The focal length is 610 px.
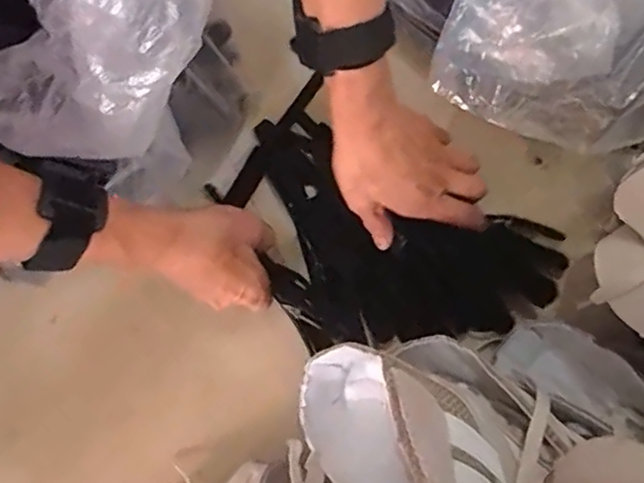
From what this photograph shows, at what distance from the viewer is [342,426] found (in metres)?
0.414

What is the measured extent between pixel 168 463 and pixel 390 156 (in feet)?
0.921

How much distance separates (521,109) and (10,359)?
41.9 cm

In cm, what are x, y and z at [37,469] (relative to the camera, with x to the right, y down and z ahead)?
(-21.2, 16.9, 48.4)

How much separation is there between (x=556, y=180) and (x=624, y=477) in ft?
1.016

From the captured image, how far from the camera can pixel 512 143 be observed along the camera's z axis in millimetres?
501

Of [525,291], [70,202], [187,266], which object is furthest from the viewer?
[525,291]

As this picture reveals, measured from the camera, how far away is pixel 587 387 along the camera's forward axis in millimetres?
429

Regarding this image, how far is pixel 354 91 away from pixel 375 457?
0.232m

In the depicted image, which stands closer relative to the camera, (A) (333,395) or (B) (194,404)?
(A) (333,395)

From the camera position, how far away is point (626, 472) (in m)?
0.228

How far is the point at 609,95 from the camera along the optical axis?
32.0 centimetres

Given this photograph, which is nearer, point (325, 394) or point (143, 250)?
point (143, 250)

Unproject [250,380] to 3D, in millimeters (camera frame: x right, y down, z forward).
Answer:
(-53, 104, 477)

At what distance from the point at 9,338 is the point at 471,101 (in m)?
0.392

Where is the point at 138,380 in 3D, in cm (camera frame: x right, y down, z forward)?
(-13.9, 10.4, 48.4)

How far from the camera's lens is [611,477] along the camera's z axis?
231 mm

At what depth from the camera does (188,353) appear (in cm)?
48.0

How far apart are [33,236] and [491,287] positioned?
325 millimetres

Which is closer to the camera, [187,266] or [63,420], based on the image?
[187,266]

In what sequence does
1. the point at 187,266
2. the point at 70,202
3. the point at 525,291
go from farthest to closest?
the point at 525,291 > the point at 187,266 > the point at 70,202

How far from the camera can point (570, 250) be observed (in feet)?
1.633

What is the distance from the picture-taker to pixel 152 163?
0.395 metres
